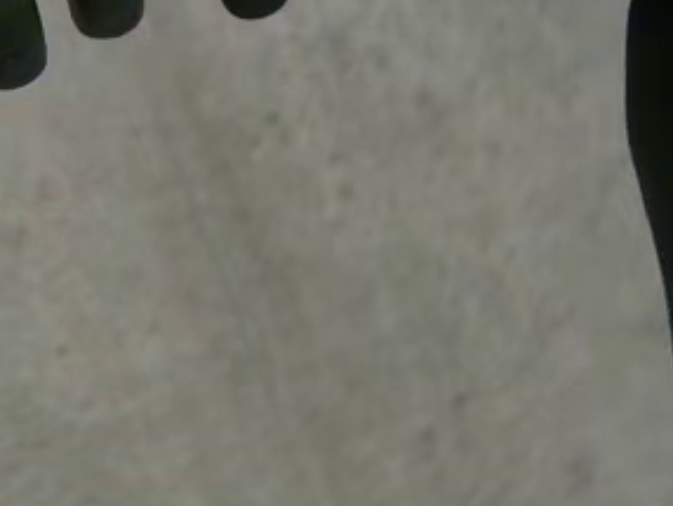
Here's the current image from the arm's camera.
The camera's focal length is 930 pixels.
- pixel (427, 236) camera depth: 749 millimetres
- closest between pixel (377, 474) and pixel (594, 154): Pixel (377, 474)
- closer to camera (pixel (589, 29) vs pixel (229, 349)): Pixel (229, 349)
